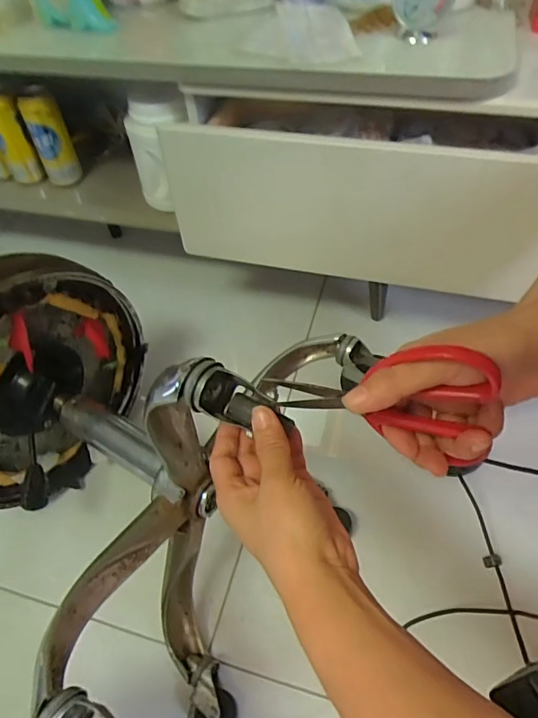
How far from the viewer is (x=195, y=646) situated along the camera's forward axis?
57.8 cm

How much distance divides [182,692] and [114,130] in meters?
0.99

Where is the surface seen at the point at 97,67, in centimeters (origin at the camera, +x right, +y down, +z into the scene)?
(-23.6, -40.0, 66.8)

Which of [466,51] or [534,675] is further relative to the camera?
[466,51]

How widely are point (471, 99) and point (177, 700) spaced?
79.0cm

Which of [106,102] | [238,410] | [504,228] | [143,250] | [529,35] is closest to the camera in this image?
[238,410]

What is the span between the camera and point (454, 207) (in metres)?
0.62

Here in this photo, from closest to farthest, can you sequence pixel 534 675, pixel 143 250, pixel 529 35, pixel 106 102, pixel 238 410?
1. pixel 534 675
2. pixel 238 410
3. pixel 529 35
4. pixel 106 102
5. pixel 143 250

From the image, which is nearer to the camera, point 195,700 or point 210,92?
point 195,700

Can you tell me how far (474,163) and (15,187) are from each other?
0.82 m

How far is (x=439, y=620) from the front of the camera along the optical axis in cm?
58.3

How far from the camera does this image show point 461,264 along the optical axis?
2.234ft

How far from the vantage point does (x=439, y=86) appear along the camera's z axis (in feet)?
1.89

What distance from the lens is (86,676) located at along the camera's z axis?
1.840 feet

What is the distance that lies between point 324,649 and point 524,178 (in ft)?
1.83

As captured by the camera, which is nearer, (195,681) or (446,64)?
(195,681)

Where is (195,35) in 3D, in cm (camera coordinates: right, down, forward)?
(-10.9, -47.6, 71.7)

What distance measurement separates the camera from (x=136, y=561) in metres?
0.46

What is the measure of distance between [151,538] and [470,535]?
41.1cm

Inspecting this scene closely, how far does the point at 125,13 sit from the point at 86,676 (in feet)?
3.08

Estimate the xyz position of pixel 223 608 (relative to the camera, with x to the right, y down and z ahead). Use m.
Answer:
(-0.057, 0.314, 0.613)

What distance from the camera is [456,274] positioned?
27.35 inches

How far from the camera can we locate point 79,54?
75.3cm
